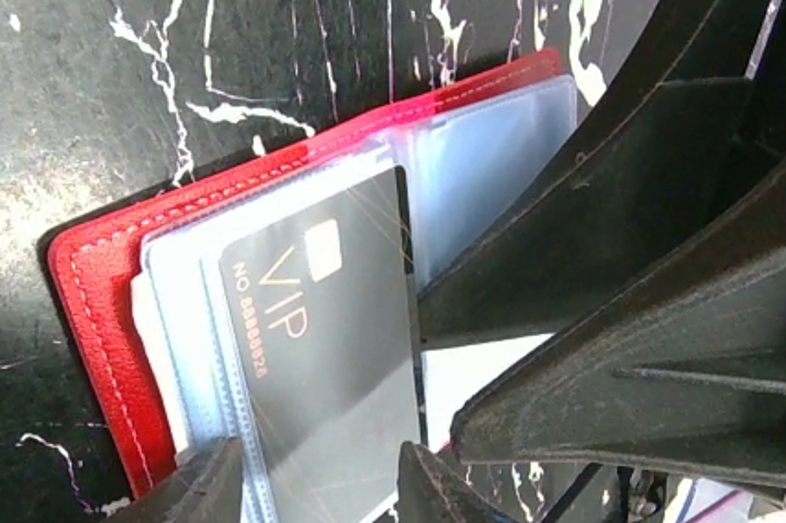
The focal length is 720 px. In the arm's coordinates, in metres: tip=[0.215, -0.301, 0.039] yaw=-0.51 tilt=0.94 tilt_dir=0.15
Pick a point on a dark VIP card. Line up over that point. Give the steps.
Dark VIP card: pixel (316, 285)
Where the gripper would land: (280, 440)
Gap right in the picture: about 0.010 m
Gap up in the picture: about 0.033 m
Picture right, in the arm's axes = (cos(yaw), sin(yaw)) = (cos(-0.51), sin(-0.51)) = (0.873, -0.488)
Picture up, in the arm's axes = (-sin(yaw), cos(yaw)) = (0.488, 0.873)
Move = gap right * picture right + gap up * picture up = 0.010 * (0.873, -0.488) + 0.033 * (0.488, 0.873) = (0.025, 0.024) m
Target = tip + move = (0.215, -0.301) + (0.025, 0.024) = (0.240, -0.277) m
Length of the move = sqrt(0.025^2 + 0.024^2) = 0.035 m
Lined up before the move (within 0.02 m)? 0.035 >= 0.02, so no
